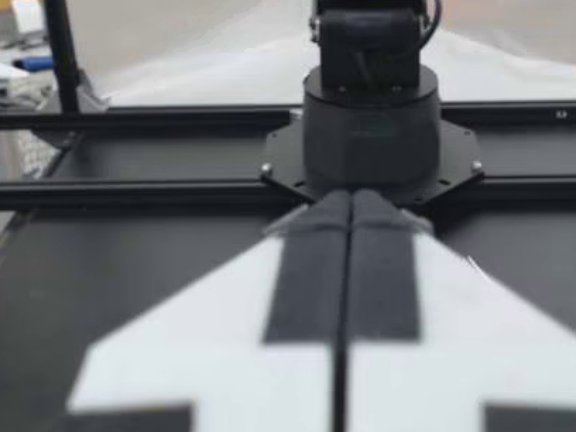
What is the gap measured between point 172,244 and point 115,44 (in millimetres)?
395

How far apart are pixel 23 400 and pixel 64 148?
44.4 cm

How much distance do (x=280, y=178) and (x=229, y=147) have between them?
0.154 m

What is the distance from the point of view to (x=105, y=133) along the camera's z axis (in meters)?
1.036

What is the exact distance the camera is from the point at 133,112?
3.433 feet

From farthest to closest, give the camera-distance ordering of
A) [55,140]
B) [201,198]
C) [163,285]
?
[55,140] > [201,198] > [163,285]

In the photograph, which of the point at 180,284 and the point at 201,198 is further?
the point at 201,198

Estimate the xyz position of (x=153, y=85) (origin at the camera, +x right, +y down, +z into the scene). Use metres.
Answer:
(-0.168, -0.163, 1.135)

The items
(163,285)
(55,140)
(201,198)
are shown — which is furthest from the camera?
(55,140)

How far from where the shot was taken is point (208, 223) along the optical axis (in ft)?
2.701

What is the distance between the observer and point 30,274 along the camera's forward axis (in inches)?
29.94

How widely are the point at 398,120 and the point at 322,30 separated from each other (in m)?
0.104

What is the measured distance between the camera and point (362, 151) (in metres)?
0.802

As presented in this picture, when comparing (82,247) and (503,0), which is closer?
(82,247)

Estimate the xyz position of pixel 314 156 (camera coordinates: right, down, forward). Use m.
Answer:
(0.024, -0.056, 0.835)

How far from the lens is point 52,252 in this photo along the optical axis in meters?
0.793

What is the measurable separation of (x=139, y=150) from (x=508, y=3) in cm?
52.1

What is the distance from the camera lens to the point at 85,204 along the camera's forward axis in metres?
0.868

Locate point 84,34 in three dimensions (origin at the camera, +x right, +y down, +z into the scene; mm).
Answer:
(-238, -212, 1068)

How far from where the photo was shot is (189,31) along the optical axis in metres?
1.132

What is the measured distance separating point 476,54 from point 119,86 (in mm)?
467

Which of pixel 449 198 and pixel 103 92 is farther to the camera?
pixel 103 92

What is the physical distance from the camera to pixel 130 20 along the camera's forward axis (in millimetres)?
1089
